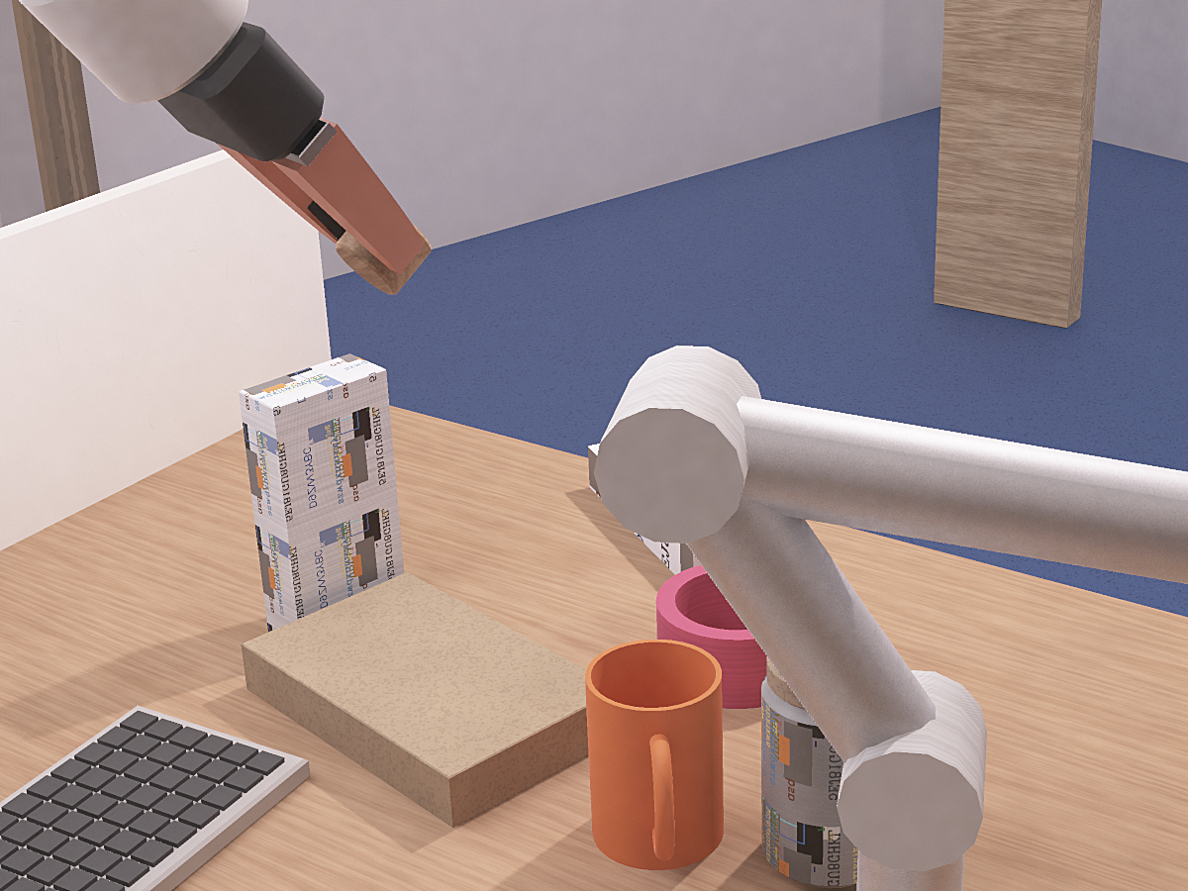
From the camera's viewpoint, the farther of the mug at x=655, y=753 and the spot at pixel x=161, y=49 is the mug at x=655, y=753.
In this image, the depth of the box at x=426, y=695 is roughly 114.8 cm.
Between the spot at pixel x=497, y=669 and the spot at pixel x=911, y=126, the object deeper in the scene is the spot at pixel x=911, y=126.
